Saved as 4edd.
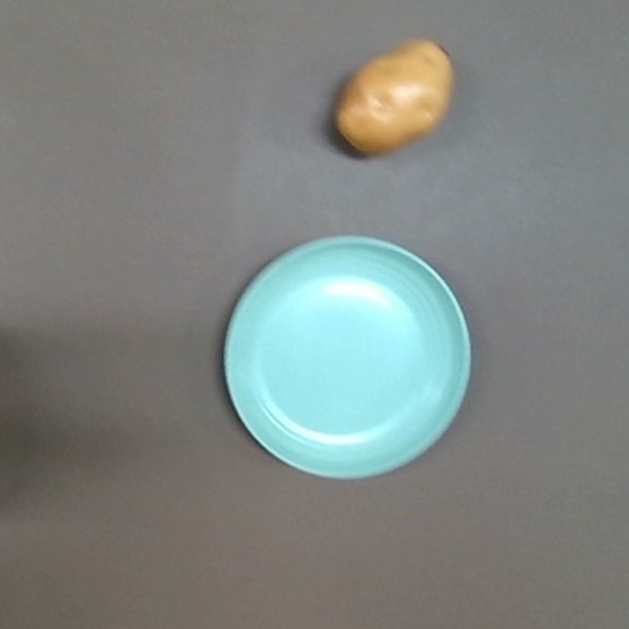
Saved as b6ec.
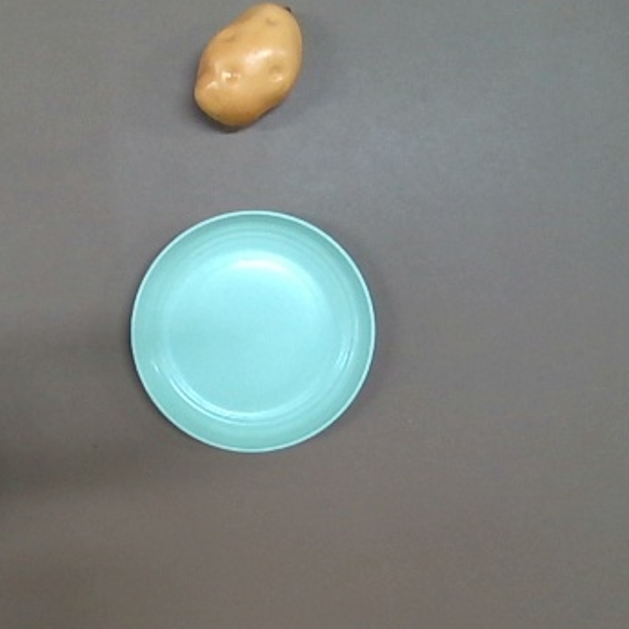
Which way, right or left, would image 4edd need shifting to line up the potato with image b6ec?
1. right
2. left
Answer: 2
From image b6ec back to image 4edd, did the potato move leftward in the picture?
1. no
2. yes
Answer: 1
